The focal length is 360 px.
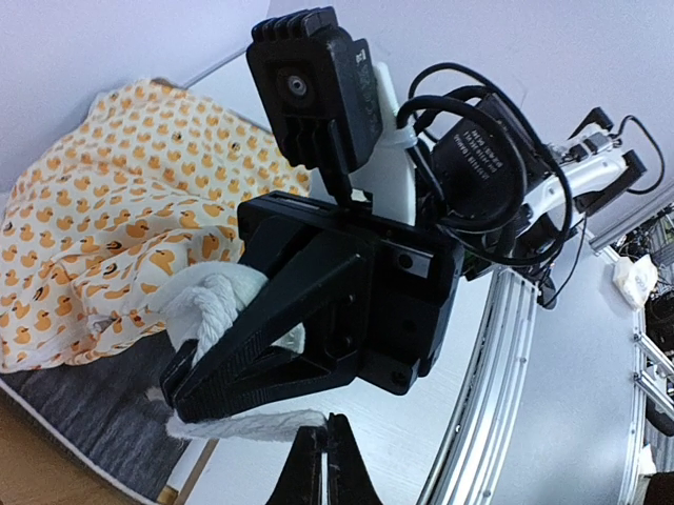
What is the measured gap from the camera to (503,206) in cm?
15.9

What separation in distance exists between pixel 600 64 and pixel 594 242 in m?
0.497

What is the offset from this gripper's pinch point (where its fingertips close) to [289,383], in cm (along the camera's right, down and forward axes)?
(-1.3, -0.4, 2.9)

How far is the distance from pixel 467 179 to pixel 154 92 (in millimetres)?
432

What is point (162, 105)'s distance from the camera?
1.276 ft

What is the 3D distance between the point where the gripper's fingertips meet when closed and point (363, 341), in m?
0.049

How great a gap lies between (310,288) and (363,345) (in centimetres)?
4.1

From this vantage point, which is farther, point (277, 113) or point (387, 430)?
point (387, 430)

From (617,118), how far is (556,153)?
52.1 centimetres

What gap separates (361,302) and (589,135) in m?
0.340

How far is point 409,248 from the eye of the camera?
126 millimetres

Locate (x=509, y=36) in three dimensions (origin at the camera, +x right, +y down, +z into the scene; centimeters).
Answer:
(36.6, -42.1, 56.9)

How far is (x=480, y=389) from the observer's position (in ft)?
1.667

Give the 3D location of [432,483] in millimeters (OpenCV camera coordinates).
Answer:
(151, 339, 421)

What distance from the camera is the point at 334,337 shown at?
13.4cm

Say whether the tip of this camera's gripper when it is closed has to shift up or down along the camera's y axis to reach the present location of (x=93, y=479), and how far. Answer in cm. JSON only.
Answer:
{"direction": "down", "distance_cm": 17.3}

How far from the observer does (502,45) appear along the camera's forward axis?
0.590m

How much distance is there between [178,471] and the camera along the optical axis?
0.298 meters

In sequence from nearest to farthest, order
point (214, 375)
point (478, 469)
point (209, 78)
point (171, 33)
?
point (214, 375) → point (478, 469) → point (171, 33) → point (209, 78)

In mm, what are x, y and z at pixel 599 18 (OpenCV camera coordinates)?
(517, -431, 443)

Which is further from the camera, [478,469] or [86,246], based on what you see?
[478,469]

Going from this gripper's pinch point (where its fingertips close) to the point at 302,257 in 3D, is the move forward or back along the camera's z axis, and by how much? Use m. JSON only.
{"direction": "forward", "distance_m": 0.030}

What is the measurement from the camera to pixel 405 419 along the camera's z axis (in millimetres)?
461

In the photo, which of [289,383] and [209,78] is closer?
[289,383]

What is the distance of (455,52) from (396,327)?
0.727m

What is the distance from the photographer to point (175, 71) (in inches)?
23.82

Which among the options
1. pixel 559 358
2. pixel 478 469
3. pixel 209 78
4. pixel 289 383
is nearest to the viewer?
pixel 289 383
